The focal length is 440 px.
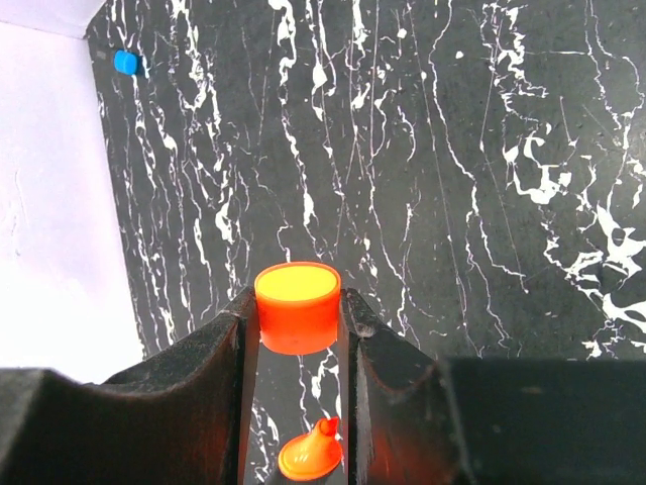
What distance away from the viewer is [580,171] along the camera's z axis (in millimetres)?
242

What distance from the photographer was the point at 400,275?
0.326 meters

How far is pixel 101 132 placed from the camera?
2.134ft

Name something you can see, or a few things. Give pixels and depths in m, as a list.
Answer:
- orange cap (298,306): 0.137 m

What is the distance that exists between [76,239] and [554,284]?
2.016 ft

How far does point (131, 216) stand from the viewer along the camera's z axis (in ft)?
1.997

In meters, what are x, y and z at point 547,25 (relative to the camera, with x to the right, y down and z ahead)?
(0.127, -0.122, 0.246)

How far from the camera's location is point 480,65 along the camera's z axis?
0.273m

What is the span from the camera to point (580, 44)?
236 millimetres

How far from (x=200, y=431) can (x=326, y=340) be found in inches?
3.20

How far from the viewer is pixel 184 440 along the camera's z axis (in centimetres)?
6.1

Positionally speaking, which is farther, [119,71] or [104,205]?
[104,205]

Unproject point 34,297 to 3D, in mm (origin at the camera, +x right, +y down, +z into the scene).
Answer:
(-384, 73, 575)

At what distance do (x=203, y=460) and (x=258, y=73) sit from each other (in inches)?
15.37

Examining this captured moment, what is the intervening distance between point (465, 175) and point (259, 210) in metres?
0.208

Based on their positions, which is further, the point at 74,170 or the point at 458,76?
the point at 74,170

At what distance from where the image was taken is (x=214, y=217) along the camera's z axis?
47.7 centimetres

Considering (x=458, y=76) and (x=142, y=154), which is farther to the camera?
(x=142, y=154)
